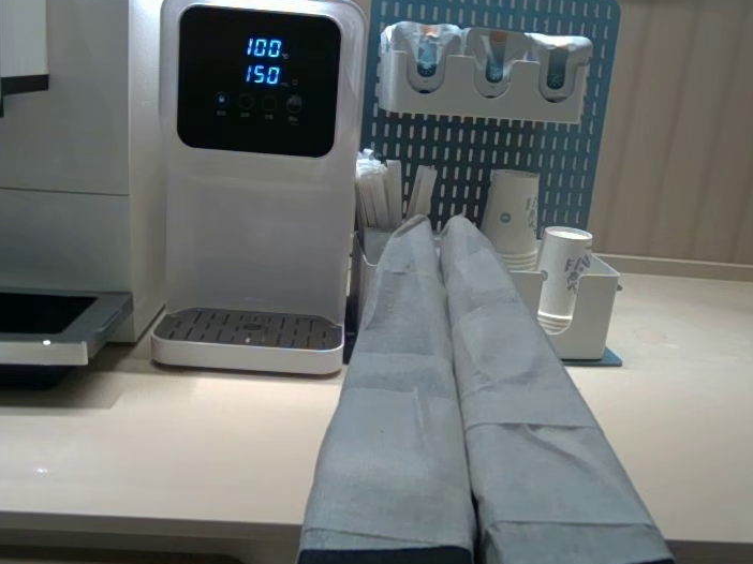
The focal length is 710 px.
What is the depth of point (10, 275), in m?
0.676
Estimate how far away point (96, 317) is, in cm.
62.7
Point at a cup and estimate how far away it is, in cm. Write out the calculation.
Position in the image: (564, 256)
Edges: (565, 227), (565, 327)
Apparent size = 327 − 227 = 100 px
Actual size ≈ 10.8 cm
Distance = focal length × actual size / apparent size = 710 × 10.8 / 100 = 76.7 cm
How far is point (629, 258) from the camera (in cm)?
116.6
